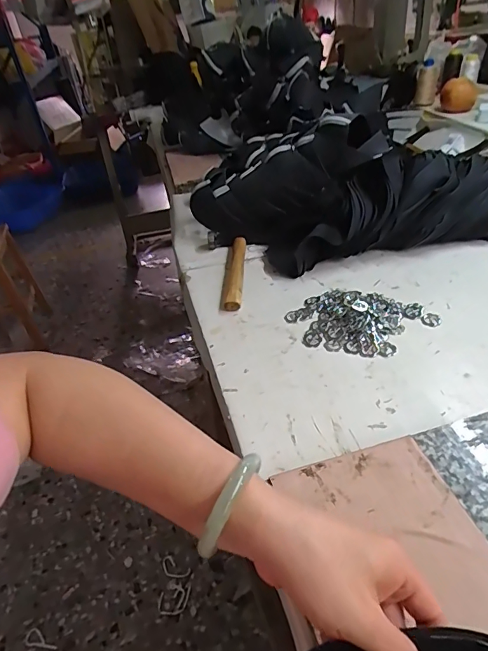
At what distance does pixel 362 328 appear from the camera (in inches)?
23.40

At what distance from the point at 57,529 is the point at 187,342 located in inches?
32.11

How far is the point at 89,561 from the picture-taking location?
1.107m

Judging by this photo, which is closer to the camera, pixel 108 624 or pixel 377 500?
pixel 377 500

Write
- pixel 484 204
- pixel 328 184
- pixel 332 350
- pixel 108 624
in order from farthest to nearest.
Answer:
pixel 108 624
pixel 328 184
pixel 484 204
pixel 332 350

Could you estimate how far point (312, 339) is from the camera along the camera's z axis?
0.601 metres

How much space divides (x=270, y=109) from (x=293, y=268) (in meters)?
0.713

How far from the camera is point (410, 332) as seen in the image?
59.4 centimetres

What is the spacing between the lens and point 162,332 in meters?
1.869

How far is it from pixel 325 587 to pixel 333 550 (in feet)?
0.060

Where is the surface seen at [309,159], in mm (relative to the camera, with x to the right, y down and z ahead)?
(131, -332, 869)

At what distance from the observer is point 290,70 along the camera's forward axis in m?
1.201

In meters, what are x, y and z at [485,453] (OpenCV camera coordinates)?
(0.226, 0.120, 0.407)

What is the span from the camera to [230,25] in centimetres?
191.1

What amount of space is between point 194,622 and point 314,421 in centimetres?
76.2

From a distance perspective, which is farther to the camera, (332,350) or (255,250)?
(255,250)

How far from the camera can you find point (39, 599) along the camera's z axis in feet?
3.432

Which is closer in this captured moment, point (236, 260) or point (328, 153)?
point (236, 260)

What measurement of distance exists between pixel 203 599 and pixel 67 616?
0.320 metres

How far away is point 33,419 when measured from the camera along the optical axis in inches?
11.35

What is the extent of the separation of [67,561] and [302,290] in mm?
947

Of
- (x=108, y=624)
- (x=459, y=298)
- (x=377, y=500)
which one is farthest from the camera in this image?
(x=108, y=624)

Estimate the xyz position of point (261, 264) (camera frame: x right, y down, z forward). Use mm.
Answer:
(32, -111, 796)
